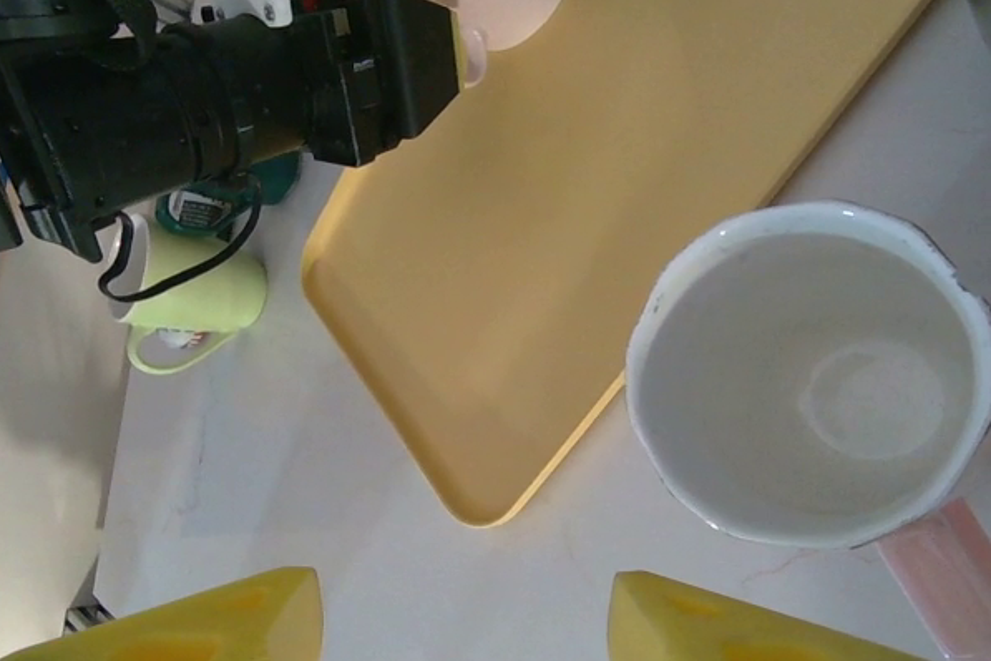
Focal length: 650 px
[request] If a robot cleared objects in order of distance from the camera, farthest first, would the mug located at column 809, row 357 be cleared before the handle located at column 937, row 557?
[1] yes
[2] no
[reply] [1]
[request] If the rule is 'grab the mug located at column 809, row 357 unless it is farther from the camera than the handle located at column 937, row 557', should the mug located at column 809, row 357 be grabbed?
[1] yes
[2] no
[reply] [2]
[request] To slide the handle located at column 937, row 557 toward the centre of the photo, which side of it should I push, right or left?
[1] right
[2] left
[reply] [1]
